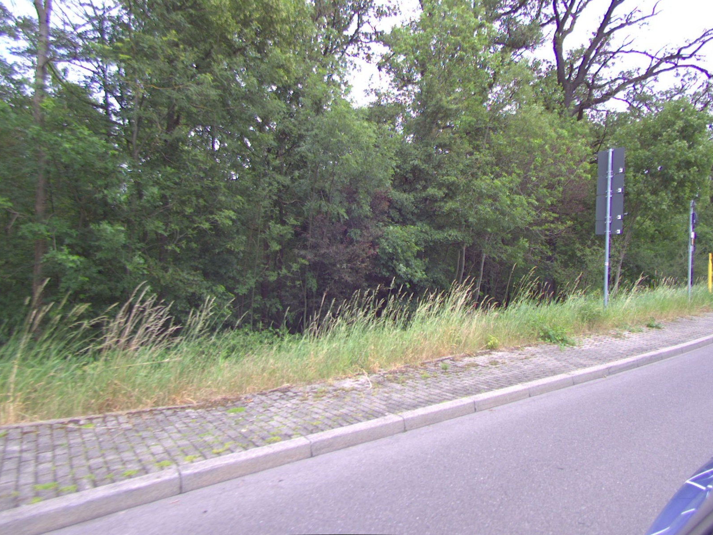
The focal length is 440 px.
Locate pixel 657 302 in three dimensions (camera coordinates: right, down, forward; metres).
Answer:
(8.03, 0.89, 12.05)

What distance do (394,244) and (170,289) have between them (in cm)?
603

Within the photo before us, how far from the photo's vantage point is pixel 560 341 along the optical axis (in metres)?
8.03

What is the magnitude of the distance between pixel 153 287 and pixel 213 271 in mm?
1884

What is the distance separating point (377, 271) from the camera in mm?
13108

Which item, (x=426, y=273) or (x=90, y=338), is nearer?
(x=90, y=338)

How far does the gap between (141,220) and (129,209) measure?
47 centimetres

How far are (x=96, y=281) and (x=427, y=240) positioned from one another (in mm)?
9457

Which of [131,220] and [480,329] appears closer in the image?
[480,329]

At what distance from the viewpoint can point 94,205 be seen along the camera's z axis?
30.3 feet

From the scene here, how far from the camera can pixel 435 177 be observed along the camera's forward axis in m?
15.2

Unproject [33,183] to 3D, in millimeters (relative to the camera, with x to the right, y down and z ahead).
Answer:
(-6505, -1627, 8726)

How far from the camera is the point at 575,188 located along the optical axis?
19.9 m

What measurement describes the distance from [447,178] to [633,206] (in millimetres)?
11970

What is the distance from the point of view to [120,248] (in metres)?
9.20

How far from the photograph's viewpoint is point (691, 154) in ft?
60.5

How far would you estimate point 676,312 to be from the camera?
13.0 meters

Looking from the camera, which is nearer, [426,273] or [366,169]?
[366,169]

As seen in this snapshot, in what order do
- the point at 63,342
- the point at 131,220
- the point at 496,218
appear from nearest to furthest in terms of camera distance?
the point at 63,342 < the point at 131,220 < the point at 496,218

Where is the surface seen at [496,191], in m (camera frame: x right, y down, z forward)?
(4.53, -2.36, 14.43)

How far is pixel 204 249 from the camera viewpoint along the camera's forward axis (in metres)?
12.0

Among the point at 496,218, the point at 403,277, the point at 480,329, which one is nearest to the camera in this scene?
the point at 480,329

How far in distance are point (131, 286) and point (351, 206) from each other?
234 inches
